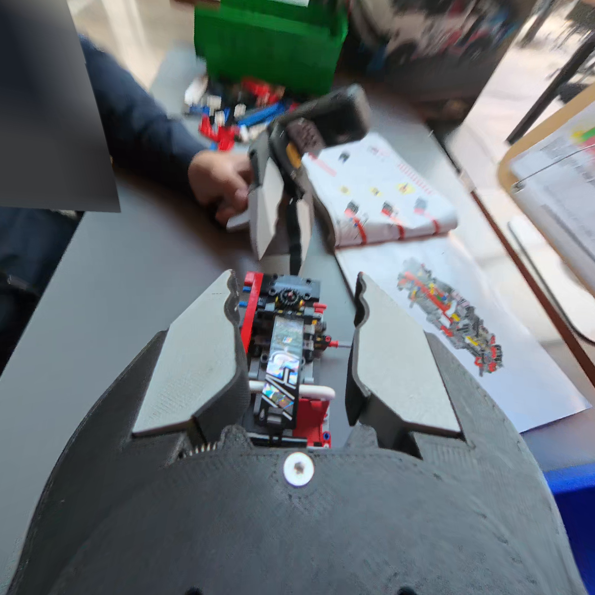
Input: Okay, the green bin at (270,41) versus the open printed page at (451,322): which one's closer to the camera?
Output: It's the open printed page.
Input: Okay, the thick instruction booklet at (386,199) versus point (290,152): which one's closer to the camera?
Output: It's point (290,152).
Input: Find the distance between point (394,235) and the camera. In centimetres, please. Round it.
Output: Roughly 34 cm.
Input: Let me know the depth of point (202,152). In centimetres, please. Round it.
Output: It's about 32 cm away.
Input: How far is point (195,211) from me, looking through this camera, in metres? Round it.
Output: Its depth is about 0.34 m.
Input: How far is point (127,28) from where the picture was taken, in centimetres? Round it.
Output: The depth is 255 cm.
